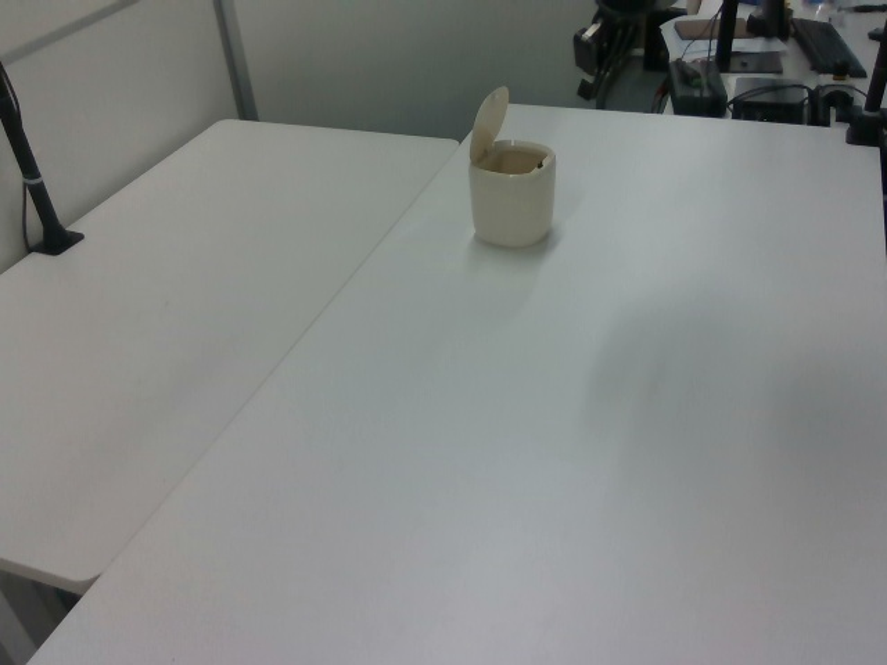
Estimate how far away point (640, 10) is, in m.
1.001
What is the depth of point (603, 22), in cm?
101.3
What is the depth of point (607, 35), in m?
1.030
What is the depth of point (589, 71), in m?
1.055
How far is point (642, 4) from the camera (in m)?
0.996
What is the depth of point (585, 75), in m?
1.084
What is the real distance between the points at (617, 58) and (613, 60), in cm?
1.6
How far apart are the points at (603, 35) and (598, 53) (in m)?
0.034
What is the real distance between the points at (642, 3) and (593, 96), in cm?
14.7
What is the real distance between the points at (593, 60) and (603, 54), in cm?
2.1
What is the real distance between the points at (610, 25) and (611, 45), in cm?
2.7
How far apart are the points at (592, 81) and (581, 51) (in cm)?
5.9
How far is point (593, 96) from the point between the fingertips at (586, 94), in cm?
0.9
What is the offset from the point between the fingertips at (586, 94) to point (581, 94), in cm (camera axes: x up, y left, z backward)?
-0.4, 1.0, 1.4
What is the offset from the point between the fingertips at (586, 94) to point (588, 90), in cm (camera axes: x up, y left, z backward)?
0.0, 0.2, 2.1
